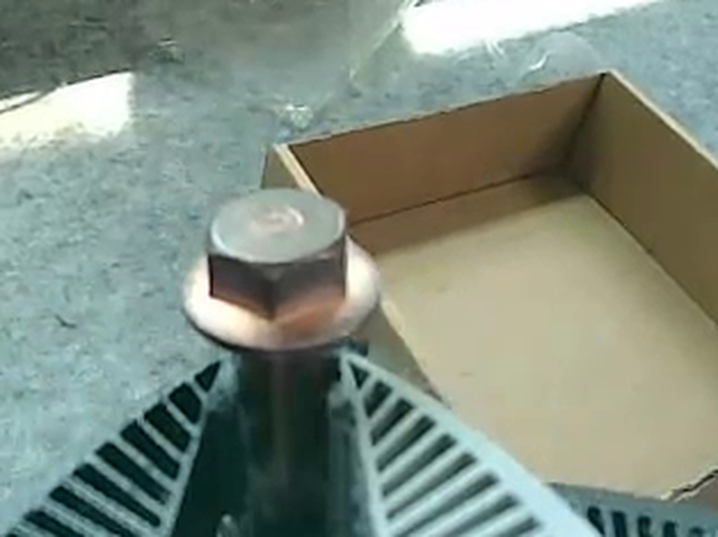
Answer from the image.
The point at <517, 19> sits 0.530m from the camera.
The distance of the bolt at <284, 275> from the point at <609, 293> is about 0.299m.
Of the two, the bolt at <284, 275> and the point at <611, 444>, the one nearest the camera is the bolt at <284, 275>.
